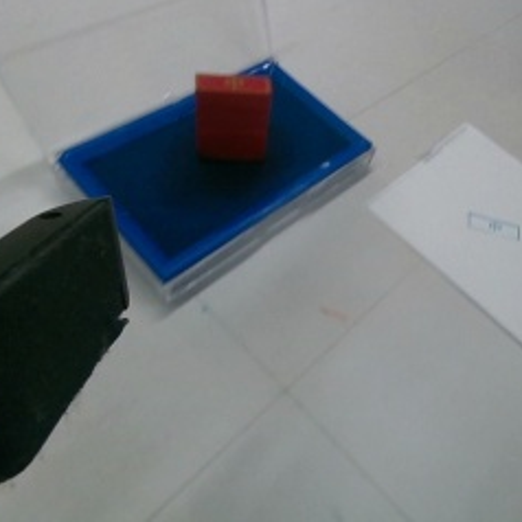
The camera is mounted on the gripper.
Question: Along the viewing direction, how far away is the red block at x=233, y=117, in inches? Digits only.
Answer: 8.3

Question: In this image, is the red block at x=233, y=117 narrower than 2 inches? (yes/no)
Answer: Yes

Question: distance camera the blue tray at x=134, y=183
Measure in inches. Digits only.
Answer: 8.5

